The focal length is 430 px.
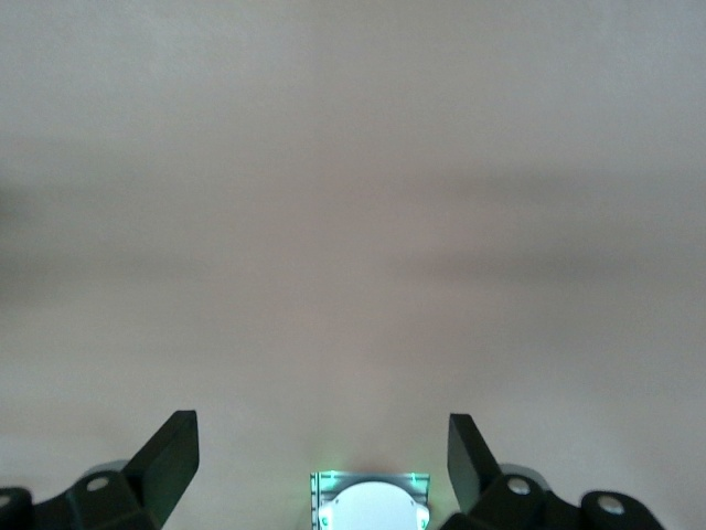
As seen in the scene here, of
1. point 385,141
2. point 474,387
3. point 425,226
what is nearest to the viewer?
point 385,141

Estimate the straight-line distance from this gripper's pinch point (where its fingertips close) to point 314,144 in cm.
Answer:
38.6

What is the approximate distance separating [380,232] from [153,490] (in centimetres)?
43.7

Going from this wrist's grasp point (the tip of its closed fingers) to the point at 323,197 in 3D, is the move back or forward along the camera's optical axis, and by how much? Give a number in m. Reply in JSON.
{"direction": "forward", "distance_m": 0.351}

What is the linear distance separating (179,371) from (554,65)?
2.026 feet

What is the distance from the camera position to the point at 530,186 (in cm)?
50.8

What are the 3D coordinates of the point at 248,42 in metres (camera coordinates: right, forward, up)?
(-0.114, 0.451, 0.238)

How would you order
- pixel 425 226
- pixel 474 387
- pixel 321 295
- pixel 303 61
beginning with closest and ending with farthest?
pixel 303 61 < pixel 425 226 < pixel 321 295 < pixel 474 387

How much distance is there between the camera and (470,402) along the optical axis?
632mm

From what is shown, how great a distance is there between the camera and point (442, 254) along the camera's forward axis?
542 millimetres

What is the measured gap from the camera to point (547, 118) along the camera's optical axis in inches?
18.83

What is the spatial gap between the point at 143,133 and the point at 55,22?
5.21 inches

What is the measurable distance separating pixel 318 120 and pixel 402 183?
0.12m

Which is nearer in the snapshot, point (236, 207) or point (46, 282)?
point (236, 207)

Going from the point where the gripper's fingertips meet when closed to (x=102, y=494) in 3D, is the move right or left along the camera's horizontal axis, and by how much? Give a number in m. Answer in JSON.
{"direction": "left", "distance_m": 0.050}

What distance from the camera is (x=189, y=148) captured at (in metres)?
0.49

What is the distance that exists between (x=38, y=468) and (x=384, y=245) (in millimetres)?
674

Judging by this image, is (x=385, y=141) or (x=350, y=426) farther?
(x=350, y=426)

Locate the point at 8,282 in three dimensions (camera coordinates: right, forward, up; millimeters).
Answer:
(-462, 562, -20)

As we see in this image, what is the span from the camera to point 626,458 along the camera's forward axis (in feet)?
2.21

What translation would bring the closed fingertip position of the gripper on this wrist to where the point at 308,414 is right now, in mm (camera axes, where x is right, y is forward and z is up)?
(-61, 479, -163)

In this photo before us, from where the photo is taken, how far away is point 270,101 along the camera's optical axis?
47.4 centimetres

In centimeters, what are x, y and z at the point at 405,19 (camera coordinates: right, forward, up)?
(5.2, 44.2, 25.8)

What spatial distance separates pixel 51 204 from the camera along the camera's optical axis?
1.710 ft

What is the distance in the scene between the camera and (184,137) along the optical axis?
0.49 m

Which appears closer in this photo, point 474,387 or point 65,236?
point 65,236

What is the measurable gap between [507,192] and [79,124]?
505 mm
